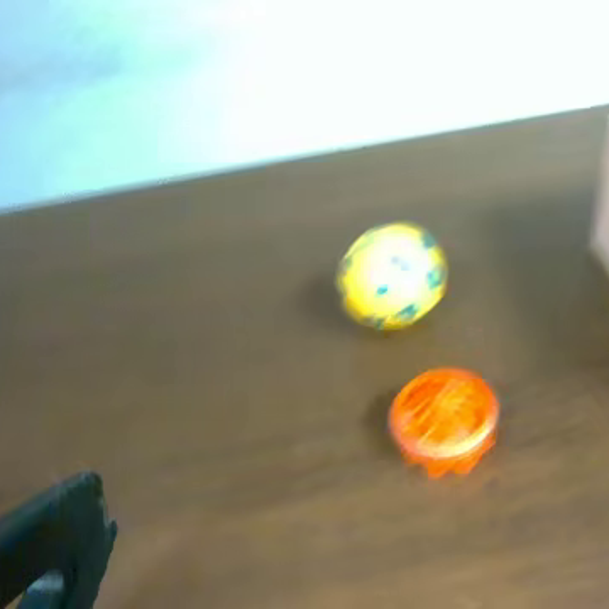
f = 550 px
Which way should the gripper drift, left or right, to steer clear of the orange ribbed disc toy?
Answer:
left
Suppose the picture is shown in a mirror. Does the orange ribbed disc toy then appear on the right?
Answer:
no
